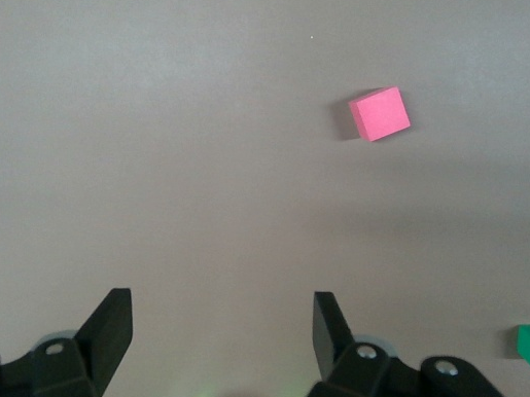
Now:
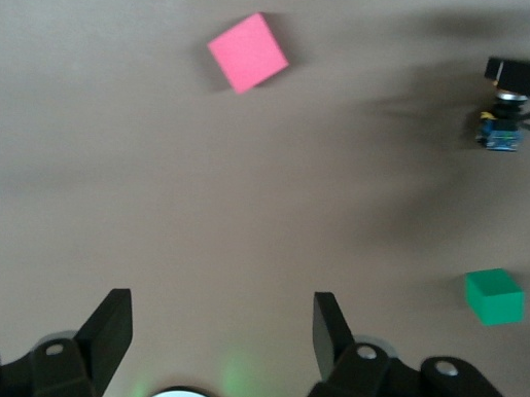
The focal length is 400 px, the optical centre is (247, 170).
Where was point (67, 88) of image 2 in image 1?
[227, 119]
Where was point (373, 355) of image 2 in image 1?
on the gripper
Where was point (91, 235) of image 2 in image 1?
[208, 241]
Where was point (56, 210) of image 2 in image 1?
[186, 215]
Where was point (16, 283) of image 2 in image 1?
[129, 276]
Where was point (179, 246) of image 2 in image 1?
[281, 263]
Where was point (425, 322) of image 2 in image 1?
[479, 368]
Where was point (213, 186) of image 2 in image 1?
[321, 215]
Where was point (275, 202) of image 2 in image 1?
[369, 236]
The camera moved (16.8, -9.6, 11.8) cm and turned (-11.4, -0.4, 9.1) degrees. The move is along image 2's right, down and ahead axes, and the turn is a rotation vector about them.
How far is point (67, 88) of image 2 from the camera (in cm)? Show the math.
Match in image 1: (227, 119)
Lens distortion: small
Without the rotation = (227, 119) rotated by (11.4, 0.4, -9.1) degrees = (214, 39)
Shift in x = 214 − 67 = 147 px
Pixels from centre = 214 − 247 = -33 px
Depth = (focal length × move right − pixels from centre × move ahead) ÷ shift = (400 × 16.8 − (-33) × 11.8) ÷ 147 = (6720 − (-389.4)) ÷ 147 = 7109.4 ÷ 147 = 48.4 cm
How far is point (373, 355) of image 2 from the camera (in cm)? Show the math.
Match in image 1: it moves with the camera, so can't triangulate
Estimated depth ≈ 10.8 cm
